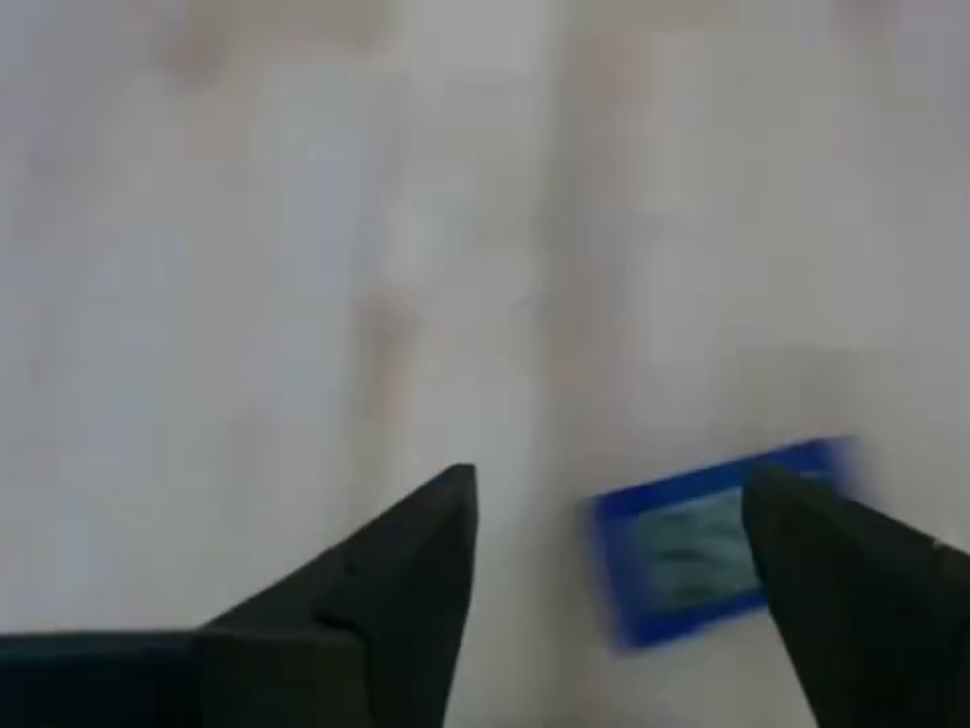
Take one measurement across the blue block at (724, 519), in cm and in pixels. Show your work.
True span ≈ 3.5 cm
Endpoints: (711, 467), (749, 612)
Span in the image = √((749 − 711)² + (612 − 467)²) = 150 px
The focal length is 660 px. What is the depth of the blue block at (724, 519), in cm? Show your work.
Distance from the camera = focal length × true span ÷ span in the image = 660 × 3.5 ÷ 150 = 15.4 cm
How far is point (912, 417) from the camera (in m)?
0.17
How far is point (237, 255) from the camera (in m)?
0.17
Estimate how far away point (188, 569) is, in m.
0.15
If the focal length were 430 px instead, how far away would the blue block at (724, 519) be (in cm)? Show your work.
Distance from the camera = focal length × true span ÷ span in the image = 430 × 3.5 ÷ 150 = 10.0 cm
